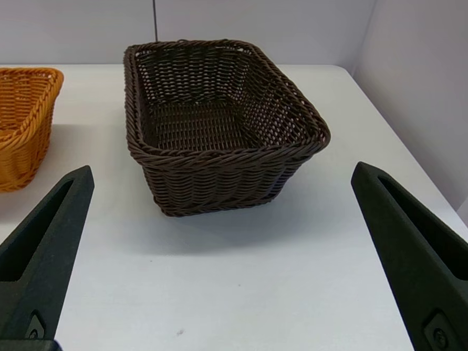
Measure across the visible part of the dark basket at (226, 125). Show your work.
Physical size ~ 19.1 cm
Edge pixels: (126, 134), (315, 109)
Size in the image = sqrt((315 - 126)**2 + (134 - 109)**2) = 191 px
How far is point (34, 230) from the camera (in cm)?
9.2
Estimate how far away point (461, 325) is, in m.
0.07
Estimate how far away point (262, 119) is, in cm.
43.5
